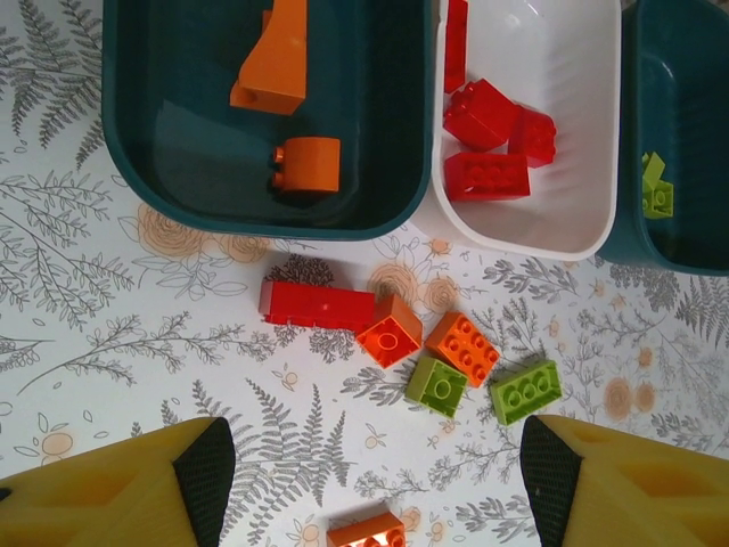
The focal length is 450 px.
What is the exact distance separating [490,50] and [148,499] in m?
0.391

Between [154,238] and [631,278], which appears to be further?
[631,278]

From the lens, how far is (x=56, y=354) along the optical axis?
22.7 cm

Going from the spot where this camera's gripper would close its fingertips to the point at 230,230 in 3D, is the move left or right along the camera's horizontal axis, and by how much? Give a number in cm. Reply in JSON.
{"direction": "left", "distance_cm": 6.5}

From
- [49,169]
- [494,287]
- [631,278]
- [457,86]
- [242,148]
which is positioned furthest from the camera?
[631,278]

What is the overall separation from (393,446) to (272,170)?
0.666 ft

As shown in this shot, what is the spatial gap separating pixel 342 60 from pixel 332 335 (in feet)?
0.611

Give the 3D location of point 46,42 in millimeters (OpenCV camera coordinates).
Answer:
(-170, -122, 232)

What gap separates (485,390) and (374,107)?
0.226m

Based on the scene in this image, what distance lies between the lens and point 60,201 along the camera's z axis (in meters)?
0.232

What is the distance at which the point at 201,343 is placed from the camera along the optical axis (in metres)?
0.258

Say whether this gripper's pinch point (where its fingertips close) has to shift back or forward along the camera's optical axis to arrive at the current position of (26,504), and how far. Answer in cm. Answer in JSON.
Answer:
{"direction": "back", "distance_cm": 3.4}

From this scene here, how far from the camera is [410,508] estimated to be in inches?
12.29

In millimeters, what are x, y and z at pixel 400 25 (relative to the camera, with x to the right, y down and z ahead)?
(20, -156, 277)

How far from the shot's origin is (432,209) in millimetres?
275

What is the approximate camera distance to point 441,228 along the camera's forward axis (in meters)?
0.289

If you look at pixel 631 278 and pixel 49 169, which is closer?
pixel 49 169

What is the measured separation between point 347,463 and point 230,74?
0.849ft

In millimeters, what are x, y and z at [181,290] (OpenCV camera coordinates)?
(-108, 9, 255)

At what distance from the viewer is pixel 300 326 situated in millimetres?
284

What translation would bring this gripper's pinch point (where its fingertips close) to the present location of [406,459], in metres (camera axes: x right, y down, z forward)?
(0.025, 0.097, 0.219)

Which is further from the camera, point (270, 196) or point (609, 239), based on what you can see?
point (609, 239)

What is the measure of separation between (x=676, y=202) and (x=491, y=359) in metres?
0.295

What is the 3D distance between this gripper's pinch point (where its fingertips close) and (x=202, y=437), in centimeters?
3.5

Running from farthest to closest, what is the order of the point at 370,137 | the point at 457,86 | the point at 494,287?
the point at 494,287 → the point at 457,86 → the point at 370,137

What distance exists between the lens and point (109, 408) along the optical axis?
9.32 inches

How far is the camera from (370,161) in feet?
0.979
